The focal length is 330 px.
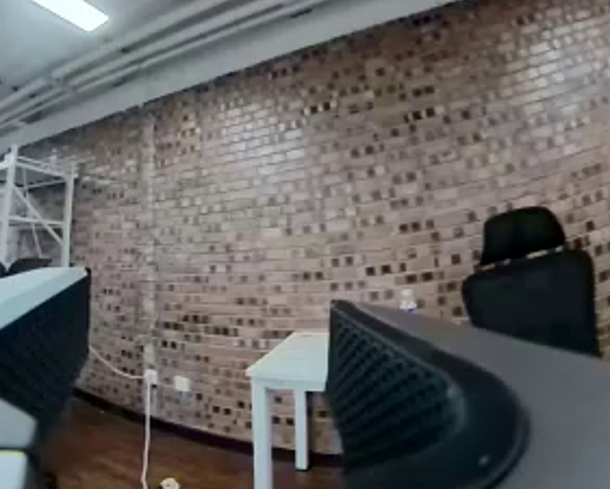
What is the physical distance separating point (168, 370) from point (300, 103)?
180.8cm

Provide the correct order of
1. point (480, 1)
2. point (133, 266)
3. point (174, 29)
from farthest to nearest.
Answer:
point (133, 266) > point (174, 29) > point (480, 1)

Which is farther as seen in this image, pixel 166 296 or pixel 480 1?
pixel 166 296

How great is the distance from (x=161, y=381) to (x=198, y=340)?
1.348 ft

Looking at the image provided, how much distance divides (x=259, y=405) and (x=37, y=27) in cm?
281.4

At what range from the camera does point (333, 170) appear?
1.73 m

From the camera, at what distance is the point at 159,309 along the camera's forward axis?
2018mm

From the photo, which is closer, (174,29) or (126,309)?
(174,29)

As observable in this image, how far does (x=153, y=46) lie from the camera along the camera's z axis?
160.7cm

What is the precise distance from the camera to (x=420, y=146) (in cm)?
161.6

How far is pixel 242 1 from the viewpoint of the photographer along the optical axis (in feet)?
5.31

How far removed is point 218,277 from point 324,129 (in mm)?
1026

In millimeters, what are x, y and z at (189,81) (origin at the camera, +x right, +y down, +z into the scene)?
(-761, -1093, 1948)

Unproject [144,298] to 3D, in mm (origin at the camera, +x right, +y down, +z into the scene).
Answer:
(-1007, 406, 2048)

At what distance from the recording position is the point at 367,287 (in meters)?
1.71

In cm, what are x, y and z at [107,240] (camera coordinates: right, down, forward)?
(-139.8, 4.8, 214.3)

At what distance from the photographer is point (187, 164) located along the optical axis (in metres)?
1.96

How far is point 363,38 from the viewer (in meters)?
1.65

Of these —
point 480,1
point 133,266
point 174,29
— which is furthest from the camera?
point 133,266

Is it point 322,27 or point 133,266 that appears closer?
point 322,27

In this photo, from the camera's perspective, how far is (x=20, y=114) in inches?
86.11

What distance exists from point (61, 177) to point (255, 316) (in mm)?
1922

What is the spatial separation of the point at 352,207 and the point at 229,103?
0.99 metres
